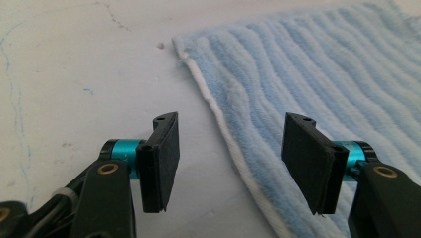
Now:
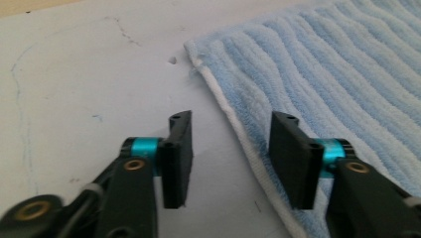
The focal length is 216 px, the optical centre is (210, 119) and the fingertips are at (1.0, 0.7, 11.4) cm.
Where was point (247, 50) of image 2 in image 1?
[230, 46]
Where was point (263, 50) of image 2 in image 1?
[244, 47]
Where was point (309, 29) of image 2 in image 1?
[286, 35]
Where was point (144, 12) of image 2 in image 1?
[134, 2]
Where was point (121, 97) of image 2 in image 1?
[111, 75]
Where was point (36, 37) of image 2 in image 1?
[25, 14]
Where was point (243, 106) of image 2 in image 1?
[224, 97]
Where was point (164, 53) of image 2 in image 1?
[152, 38]
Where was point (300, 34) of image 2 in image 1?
[278, 38]
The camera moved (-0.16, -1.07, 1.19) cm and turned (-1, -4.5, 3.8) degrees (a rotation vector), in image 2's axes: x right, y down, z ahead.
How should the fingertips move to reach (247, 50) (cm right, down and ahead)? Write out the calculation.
Match in image 1: (230, 46)
Lens distortion: small, but the shift is too small to rely on once the turn is undone
Depth ~ 15.4 cm
Right of the camera = (x - centre x) * depth / focal length = (247 - 210) * 15.4 / 216 = 2.6 cm
Down from the camera = (y - centre y) * depth / focal length = (50 - 119) * 15.4 / 216 = -4.9 cm
From the fingertips = (right, down, depth) - fingertips = (2.6, -4.9, 15.4) - (1.0, 0.7, 11.4) = (1.6, -5.6, 4.0) cm
Between the fingers? no
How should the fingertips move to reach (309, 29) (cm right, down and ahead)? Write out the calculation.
Match in image 1: (286, 35)
Lens distortion: small
Corrected for the turn = (286, 35) rotated by (1, 4.5, -3.8) degrees = (300, 22)
Shift in x = 300 - 309 = -9 px, too small to triangulate
Depth ~ 16.9 cm
Right of the camera = (x - centre x) * depth / focal length = (309 - 210) * 16.9 / 216 = 7.7 cm
Down from the camera = (y - centre y) * depth / focal length = (29 - 119) * 16.9 / 216 = -7.0 cm
From the fingertips = (right, down, depth) - fingertips = (7.7, -7.0, 16.9) - (1.0, 0.7, 11.4) = (6.7, -7.7, 5.5) cm
Between the fingers? no
